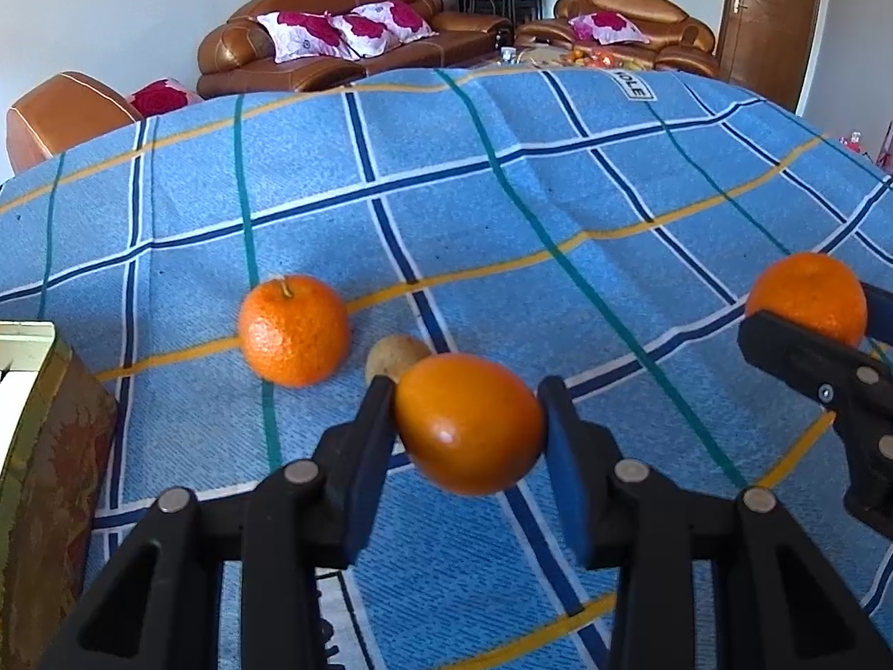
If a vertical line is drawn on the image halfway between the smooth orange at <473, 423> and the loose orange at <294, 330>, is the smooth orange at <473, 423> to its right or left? right
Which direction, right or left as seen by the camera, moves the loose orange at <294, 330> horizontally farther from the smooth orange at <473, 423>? left
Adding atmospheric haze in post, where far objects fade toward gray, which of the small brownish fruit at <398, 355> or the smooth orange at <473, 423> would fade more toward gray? the small brownish fruit
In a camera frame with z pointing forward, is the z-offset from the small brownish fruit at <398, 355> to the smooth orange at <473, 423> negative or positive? negative
